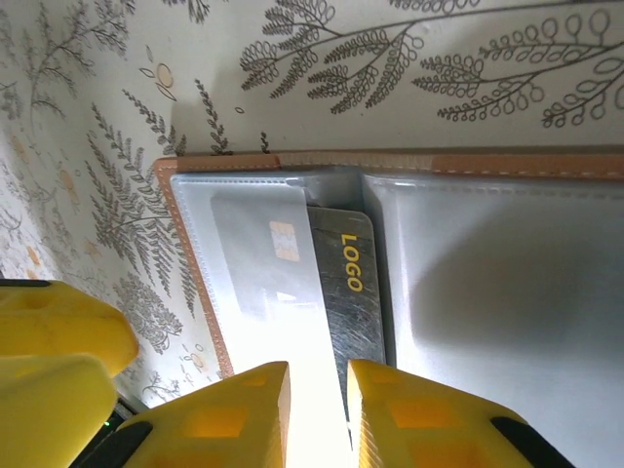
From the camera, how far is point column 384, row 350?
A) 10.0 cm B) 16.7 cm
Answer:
A)
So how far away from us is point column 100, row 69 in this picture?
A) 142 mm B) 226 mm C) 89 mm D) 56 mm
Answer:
A)
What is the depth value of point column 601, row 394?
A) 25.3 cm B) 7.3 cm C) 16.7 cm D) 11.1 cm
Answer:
B)
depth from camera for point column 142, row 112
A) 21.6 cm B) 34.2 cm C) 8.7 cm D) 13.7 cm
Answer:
D)
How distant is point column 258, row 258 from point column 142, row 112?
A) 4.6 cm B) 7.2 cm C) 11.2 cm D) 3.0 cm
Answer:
B)
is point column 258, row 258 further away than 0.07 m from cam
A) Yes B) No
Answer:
A)
